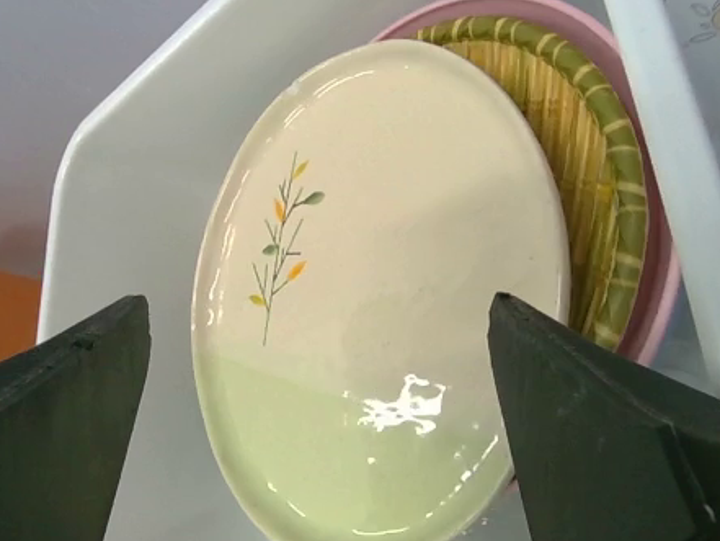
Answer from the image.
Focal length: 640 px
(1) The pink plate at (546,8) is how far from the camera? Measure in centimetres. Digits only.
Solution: 22.1
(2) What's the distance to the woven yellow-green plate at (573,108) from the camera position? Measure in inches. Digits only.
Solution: 8.3
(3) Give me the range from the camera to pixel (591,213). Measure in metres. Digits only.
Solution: 0.199
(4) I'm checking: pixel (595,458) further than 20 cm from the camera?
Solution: No.
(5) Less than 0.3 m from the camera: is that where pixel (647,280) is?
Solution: Yes.
